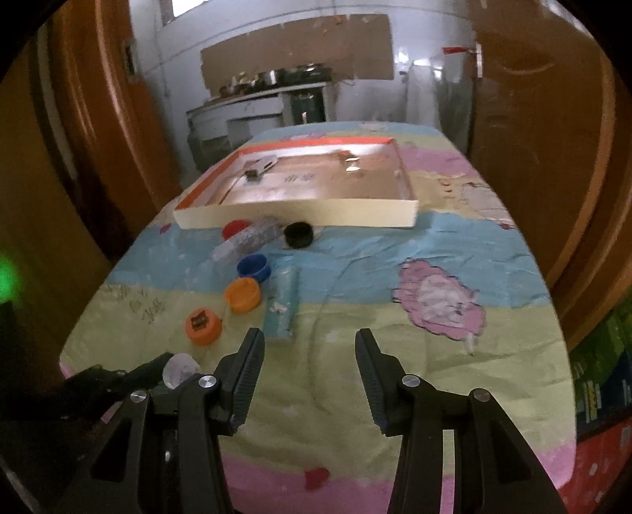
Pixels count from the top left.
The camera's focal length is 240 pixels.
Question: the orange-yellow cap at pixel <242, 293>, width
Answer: roughly 3.1 centimeters

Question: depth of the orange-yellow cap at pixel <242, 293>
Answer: roughly 19.8 centimeters

